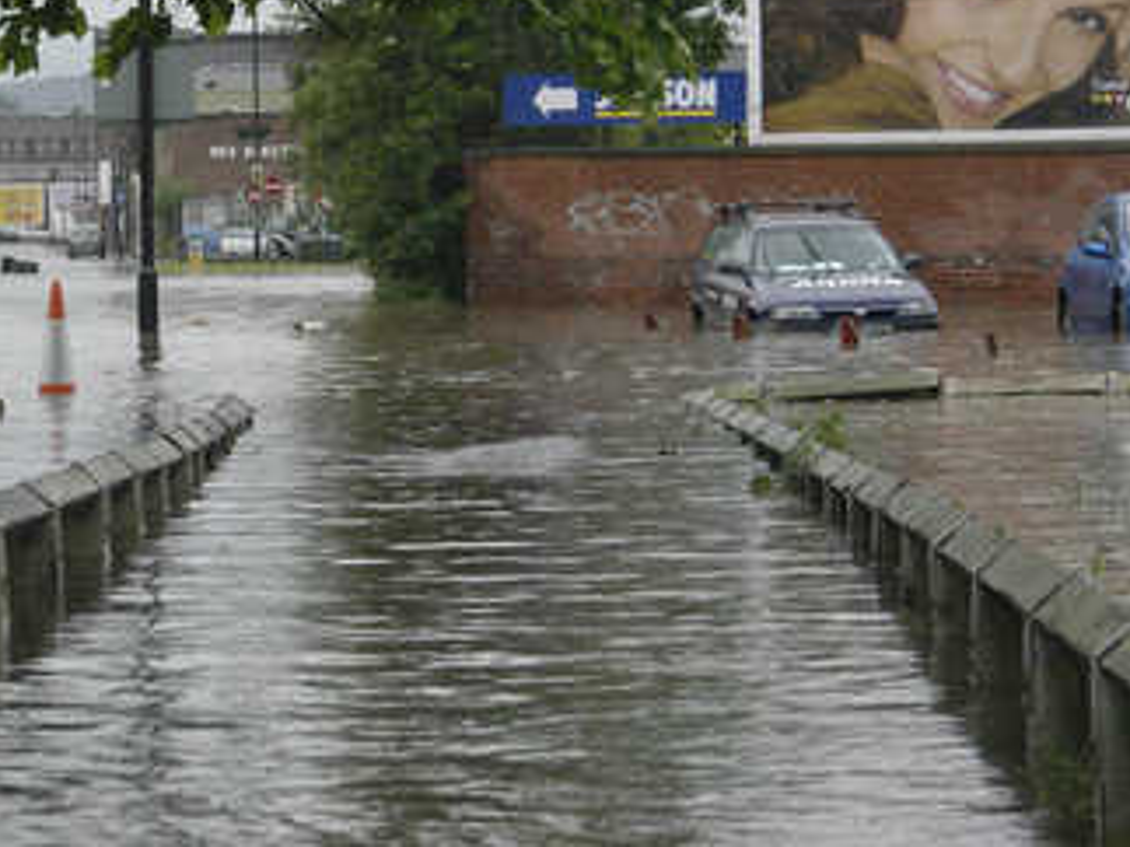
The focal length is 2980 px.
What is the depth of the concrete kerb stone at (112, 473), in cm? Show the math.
Opposite edges: (83, 471), (137, 471)
Actual span ≈ 24.7 cm
Apparent span = 137 − 83 = 54 px
Distance from the camera = focal length × actual span / apparent span = 2980 × 24.7 / 54 = 1363.1 cm
